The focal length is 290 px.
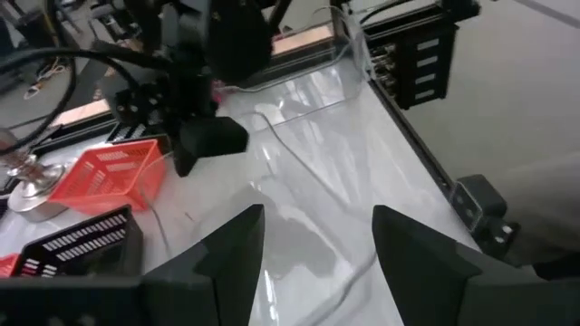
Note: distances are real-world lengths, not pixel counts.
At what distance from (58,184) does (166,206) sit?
0.175m

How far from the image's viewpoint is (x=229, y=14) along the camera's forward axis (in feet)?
0.726

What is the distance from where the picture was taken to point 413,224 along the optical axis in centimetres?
8.7

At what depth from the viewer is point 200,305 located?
5.0 cm

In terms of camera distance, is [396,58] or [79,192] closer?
[79,192]

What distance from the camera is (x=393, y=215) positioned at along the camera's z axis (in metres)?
0.093

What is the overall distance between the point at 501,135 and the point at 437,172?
1358 millimetres

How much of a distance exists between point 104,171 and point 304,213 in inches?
15.05

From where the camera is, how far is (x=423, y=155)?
1.315 feet

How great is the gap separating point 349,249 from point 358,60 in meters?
0.369

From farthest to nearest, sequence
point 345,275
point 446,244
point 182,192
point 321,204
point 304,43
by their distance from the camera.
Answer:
point 304,43, point 182,192, point 321,204, point 345,275, point 446,244

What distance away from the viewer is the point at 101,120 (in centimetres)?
68.6

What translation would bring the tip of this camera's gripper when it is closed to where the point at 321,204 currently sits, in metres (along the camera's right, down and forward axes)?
(0.028, 0.032, 0.279)

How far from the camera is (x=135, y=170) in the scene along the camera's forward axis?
52.2 cm

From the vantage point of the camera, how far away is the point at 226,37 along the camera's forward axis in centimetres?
22.6

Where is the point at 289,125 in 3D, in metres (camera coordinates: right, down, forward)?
(-0.005, -0.069, 0.510)

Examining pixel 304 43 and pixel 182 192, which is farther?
pixel 304 43

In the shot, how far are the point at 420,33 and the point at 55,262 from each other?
766mm

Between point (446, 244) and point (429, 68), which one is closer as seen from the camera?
point (446, 244)

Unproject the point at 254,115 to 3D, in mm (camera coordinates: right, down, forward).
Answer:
(-72, -94, 554)

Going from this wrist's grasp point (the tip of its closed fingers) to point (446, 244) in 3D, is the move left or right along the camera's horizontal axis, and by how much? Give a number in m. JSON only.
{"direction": "right", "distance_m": 0.028}

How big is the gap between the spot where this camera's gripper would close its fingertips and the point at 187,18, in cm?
21.3

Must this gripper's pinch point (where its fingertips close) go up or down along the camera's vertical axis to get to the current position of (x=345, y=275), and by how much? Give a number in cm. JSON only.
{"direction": "down", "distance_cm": 10.1}

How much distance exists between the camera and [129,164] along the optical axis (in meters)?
0.514

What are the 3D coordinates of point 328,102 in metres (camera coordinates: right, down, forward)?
(0.064, -0.112, 0.523)

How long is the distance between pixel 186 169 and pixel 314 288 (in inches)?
8.16

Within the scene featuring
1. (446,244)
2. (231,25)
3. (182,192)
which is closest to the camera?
(446,244)
